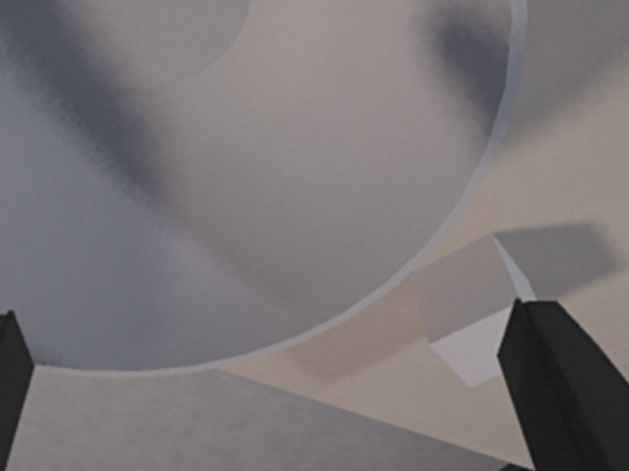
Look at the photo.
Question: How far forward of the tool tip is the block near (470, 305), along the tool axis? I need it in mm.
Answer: ~92 millimetres

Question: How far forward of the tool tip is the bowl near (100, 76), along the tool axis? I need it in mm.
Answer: ~117 millimetres

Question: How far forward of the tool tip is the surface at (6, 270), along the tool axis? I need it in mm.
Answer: ~71 millimetres

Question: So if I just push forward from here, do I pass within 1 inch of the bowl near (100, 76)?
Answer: No

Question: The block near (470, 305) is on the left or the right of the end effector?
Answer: Right

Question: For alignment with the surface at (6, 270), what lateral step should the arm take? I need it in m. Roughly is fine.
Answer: Left by 0.08 metres

